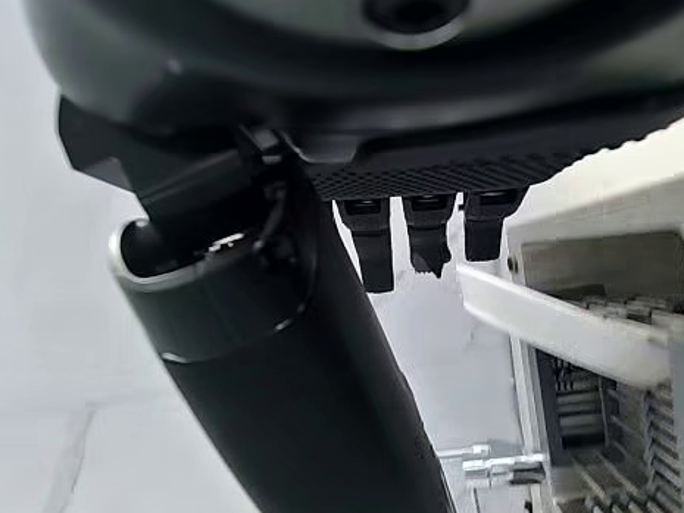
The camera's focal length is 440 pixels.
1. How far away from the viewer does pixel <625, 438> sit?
Roughly 377 mm
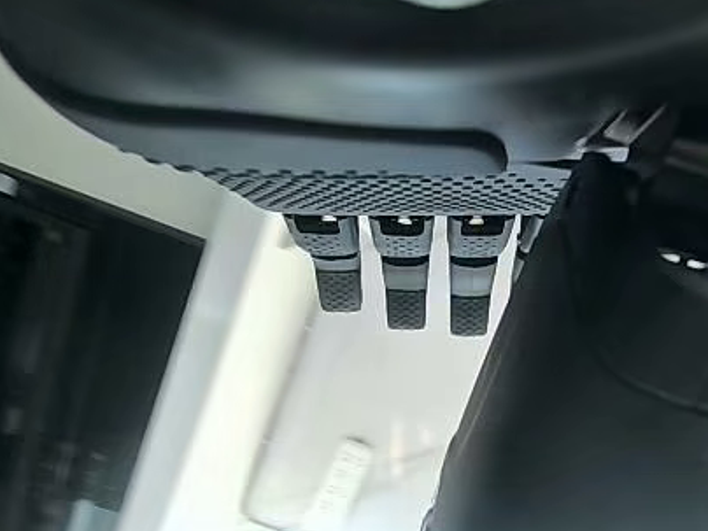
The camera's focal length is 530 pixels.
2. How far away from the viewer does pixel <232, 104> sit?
Roughly 68 mm
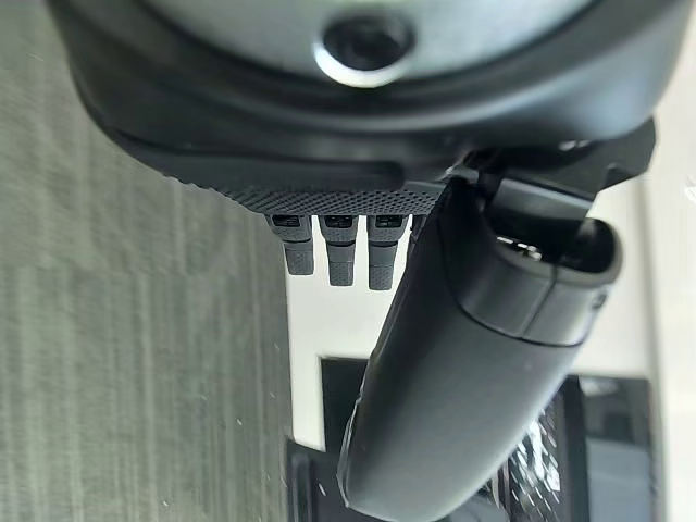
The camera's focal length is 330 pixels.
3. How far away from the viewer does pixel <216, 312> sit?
Roughly 642 mm
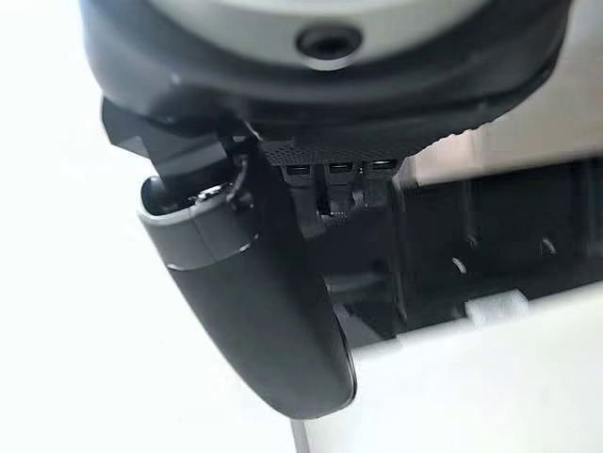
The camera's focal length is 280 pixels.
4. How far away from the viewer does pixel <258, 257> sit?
Roughly 61 mm
